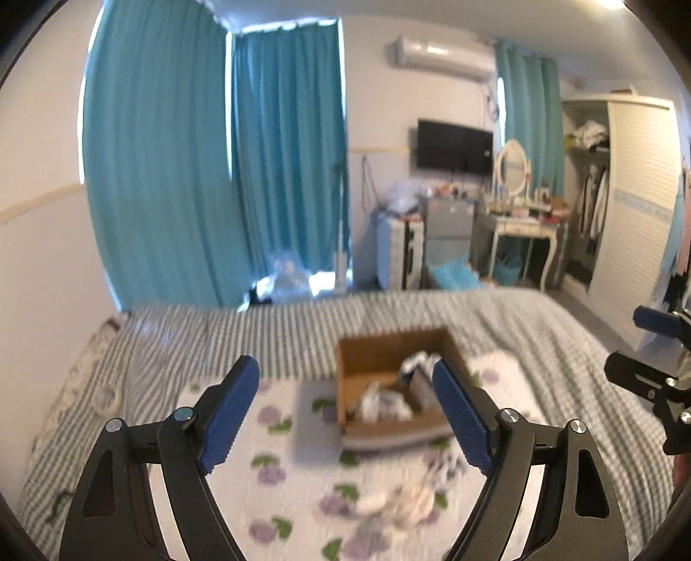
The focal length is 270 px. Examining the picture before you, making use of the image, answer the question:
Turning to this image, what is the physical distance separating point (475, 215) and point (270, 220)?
179.6 cm

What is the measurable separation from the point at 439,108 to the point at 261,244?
1.943m

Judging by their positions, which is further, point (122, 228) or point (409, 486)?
point (122, 228)

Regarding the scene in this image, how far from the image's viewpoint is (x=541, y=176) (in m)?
1.870

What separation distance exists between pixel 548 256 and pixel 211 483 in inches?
105.77

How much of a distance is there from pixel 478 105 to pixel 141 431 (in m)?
2.652

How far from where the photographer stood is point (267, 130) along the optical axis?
184.3cm

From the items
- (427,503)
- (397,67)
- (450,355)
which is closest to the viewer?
(427,503)

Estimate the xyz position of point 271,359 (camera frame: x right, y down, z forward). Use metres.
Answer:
(-0.160, 0.154, 0.570)

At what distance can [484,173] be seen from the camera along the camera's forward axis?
1.934 meters

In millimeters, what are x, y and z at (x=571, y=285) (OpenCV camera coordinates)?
(2293, -53, 1938)

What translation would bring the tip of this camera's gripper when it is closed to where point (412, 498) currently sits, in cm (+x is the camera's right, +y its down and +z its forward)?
(9.7, 25.2, 14.5)

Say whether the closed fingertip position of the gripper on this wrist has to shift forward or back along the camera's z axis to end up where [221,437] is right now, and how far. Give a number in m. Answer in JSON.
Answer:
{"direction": "back", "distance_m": 0.058}

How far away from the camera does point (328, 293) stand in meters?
2.242

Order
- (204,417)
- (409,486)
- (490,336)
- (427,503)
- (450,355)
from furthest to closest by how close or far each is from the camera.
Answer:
(490,336) → (450,355) → (409,486) → (427,503) → (204,417)

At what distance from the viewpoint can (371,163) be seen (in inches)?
77.46

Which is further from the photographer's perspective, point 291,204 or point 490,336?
point 291,204

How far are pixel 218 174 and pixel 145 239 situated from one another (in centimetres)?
93.6

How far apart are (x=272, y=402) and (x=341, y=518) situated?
10.13 inches

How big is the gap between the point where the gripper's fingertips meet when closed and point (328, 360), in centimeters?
44.8

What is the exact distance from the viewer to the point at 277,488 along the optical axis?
32.7 cm

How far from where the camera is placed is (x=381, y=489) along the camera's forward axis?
32.4cm

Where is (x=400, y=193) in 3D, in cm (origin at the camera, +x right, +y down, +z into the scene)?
(43.5, -71.5, 185.6)

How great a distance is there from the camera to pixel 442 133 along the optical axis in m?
1.773

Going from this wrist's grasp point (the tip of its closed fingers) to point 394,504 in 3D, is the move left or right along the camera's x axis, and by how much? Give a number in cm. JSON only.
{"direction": "right", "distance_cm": 7.1}

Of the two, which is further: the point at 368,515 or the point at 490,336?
the point at 490,336

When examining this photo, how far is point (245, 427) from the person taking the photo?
42.1 centimetres
